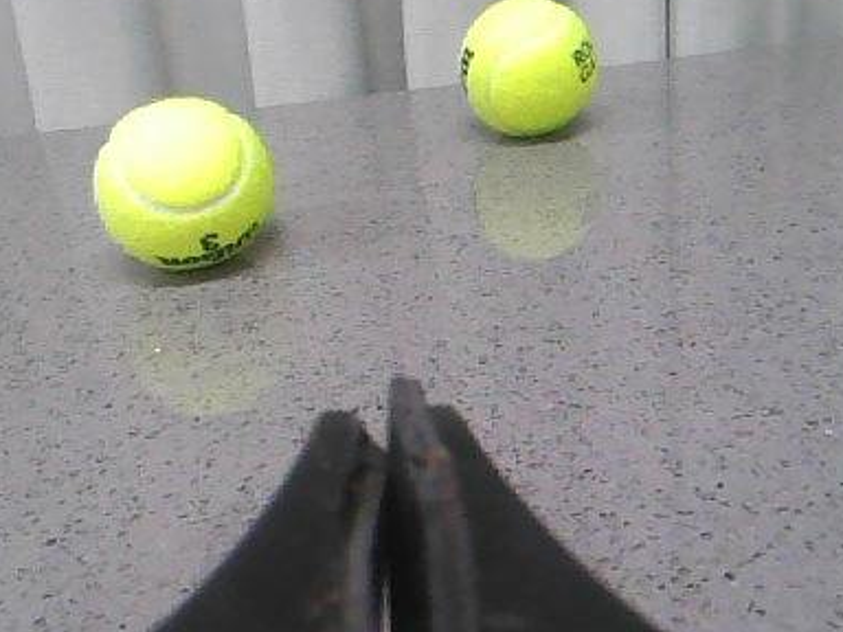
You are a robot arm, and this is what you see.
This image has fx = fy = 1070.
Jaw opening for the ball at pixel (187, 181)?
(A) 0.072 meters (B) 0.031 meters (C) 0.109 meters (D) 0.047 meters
(A) 0.072 meters
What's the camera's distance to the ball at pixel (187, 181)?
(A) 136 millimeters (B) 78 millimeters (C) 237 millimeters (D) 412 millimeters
(D) 412 millimeters
